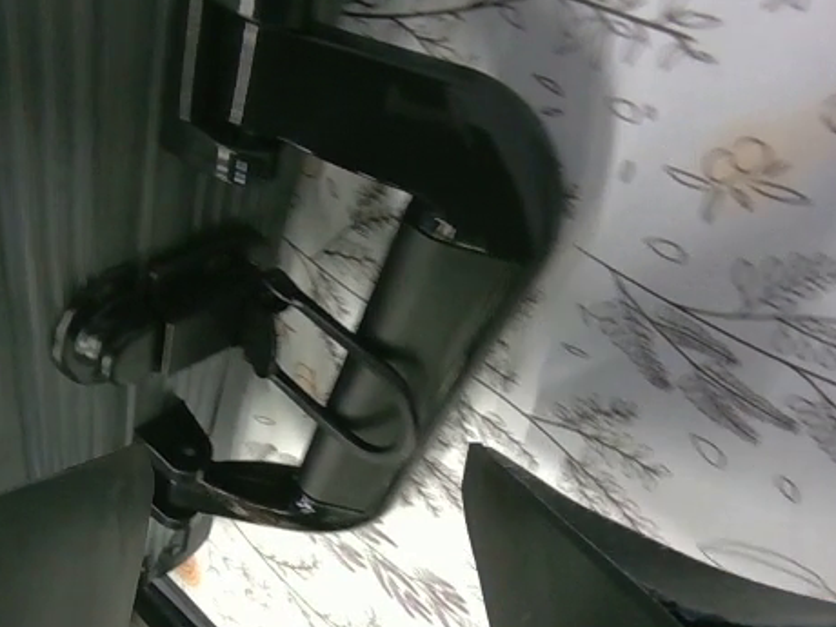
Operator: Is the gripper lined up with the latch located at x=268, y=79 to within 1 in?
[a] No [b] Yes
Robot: [a]
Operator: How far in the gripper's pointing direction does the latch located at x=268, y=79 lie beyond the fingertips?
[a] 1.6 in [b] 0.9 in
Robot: [b]
